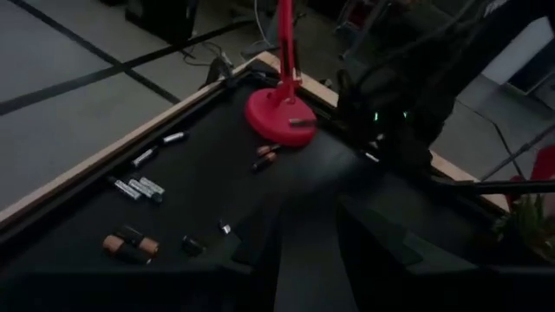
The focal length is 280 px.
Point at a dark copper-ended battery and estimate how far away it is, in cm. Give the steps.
Pixel: (133, 237)
Opposite edges: (118, 229), (157, 251)
Span in the image = √((157 − 118)² + (251 − 229)²) = 45 px
True span ≈ 4.8 cm
Distance = focal length × true span ÷ span in the image = 280 × 4.8 ÷ 45 = 29.9 cm
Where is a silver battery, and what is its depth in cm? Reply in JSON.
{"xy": [143, 180], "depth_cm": 34.5}
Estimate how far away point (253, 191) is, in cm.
41.5
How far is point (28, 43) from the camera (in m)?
1.579
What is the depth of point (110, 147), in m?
0.358
